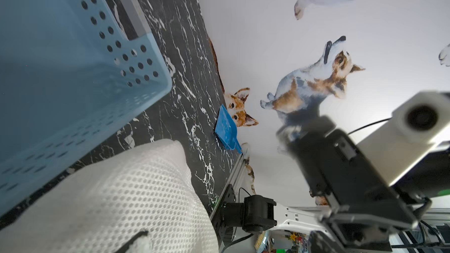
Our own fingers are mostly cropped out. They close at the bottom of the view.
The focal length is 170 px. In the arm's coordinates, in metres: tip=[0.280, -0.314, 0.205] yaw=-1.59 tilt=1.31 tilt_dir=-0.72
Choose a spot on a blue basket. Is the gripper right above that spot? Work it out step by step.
Blue basket: at (69, 99)
Where the gripper would land: (51, 229)
Gap right in the image ≈ -0.021 m (measured parallel to the ground, though from here the point appears right of the landing spot)
Gap up in the image ≈ 0.127 m
Image right, in the arm's axes = (cos(yaw), sin(yaw)) = (cos(-1.59), sin(-1.59)) = (-0.019, -1.000)
Image up, in the arm's axes = (-sin(yaw), cos(yaw)) = (1.000, -0.019)
Move = gap right × image right + gap up × image up = -0.021 × (-0.019, -1.000) + 0.127 × (1.000, -0.019) = (0.127, 0.019) m
New position = tip + move = (0.280, -0.314) + (0.127, 0.019) = (0.407, -0.295) m
Length of the move = √(0.127² + 0.019²) = 0.128 m
Lined up (within 0.02 m)? 0.128 ≥ 0.02, so no
